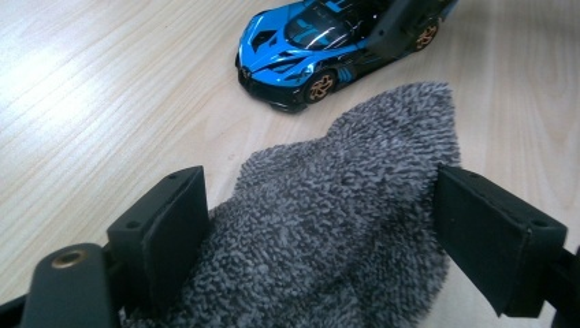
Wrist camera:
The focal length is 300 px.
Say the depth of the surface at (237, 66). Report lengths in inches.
I'd say 7.1 inches.
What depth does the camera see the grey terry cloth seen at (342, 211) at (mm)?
89 millimeters.
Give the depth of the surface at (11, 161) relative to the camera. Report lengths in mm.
That's 154 millimeters.
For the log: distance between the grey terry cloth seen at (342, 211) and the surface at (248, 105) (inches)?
approx 4.3 inches
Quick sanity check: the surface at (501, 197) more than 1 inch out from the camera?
Yes
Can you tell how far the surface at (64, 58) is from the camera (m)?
Close to 0.199 meters.
